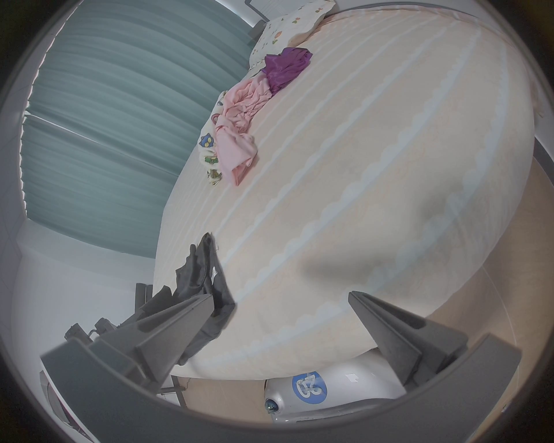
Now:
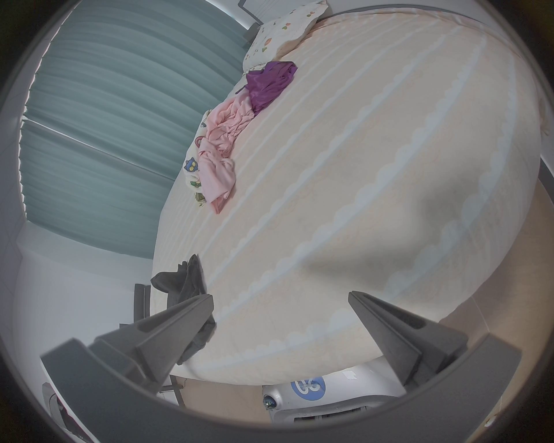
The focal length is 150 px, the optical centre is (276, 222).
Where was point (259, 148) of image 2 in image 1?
[282, 119]
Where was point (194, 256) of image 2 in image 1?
[207, 235]
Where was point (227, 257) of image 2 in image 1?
[252, 224]
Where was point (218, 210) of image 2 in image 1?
[238, 182]
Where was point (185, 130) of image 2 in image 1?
[189, 125]
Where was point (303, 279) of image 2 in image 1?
[358, 220]
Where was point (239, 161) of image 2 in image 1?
[259, 135]
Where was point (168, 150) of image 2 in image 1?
[172, 146]
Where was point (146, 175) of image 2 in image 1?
[150, 171]
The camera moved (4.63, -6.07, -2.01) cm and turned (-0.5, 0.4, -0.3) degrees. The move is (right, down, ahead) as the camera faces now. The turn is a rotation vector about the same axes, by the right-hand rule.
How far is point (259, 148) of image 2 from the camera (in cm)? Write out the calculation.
In image 1: (282, 119)
Lens distortion: too large to triangulate
Depth by eye ≈ 28.4 cm
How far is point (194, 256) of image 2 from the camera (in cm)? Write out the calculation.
In image 1: (207, 235)
Lens distortion: too large to triangulate
Depth by eye ≈ 33.8 cm
